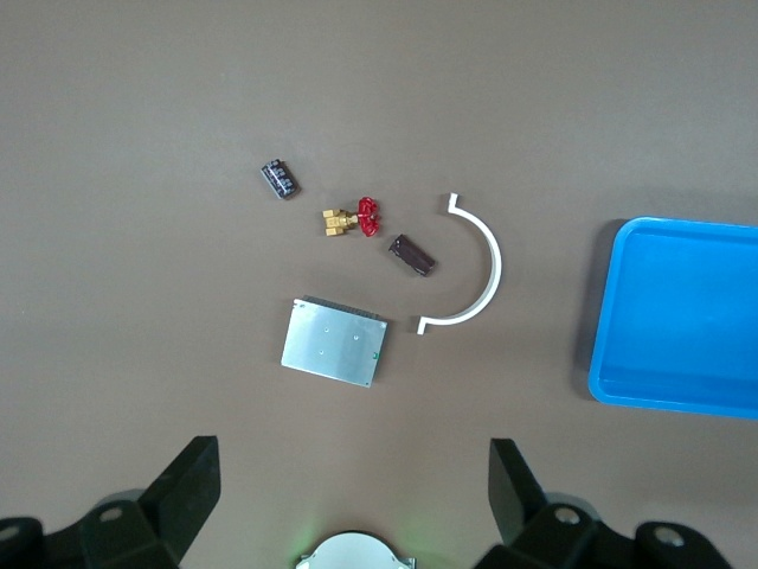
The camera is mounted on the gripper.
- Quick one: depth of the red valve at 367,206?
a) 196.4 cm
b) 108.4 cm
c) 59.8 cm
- c)
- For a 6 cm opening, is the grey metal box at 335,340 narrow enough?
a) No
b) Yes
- a)
